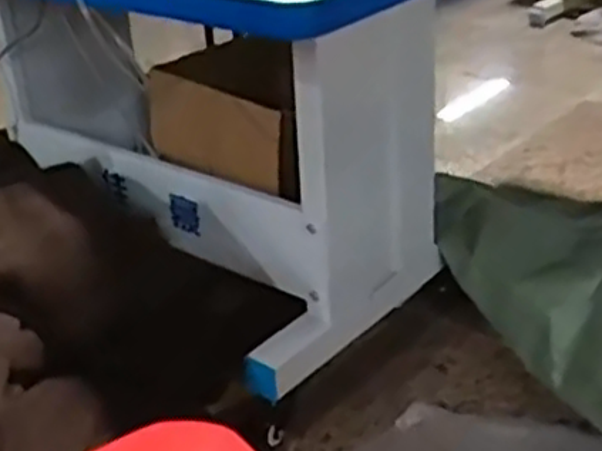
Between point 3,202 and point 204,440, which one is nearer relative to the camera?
point 204,440

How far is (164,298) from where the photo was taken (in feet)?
4.621

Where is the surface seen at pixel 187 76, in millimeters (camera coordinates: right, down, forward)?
(-217, -285, 1683)

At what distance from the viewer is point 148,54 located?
240.9 centimetres

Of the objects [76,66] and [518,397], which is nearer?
[518,397]

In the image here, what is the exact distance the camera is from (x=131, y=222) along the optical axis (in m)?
1.397

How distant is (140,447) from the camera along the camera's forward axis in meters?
0.674

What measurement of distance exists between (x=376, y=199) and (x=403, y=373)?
12.30 inches

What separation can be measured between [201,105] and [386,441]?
0.712 m

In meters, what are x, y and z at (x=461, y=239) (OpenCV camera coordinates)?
(0.281, 0.025, 1.555)

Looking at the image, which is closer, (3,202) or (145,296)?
(3,202)

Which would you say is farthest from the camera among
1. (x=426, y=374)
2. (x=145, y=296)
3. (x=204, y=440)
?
(x=426, y=374)

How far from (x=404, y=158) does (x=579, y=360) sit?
1.460ft

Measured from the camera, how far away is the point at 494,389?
147.7 centimetres

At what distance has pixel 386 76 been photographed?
134.3 cm

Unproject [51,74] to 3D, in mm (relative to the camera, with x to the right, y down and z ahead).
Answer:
(-501, -303, 1774)

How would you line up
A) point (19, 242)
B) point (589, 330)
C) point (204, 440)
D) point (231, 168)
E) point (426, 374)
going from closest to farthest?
point (204, 440) → point (19, 242) → point (589, 330) → point (426, 374) → point (231, 168)

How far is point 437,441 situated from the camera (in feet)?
4.637

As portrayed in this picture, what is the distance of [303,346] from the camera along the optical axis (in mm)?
1473

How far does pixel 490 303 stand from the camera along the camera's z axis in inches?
61.33

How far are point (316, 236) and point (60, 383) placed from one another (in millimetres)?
444

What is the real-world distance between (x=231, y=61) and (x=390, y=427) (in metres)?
0.687

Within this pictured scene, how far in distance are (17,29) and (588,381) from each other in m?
1.247
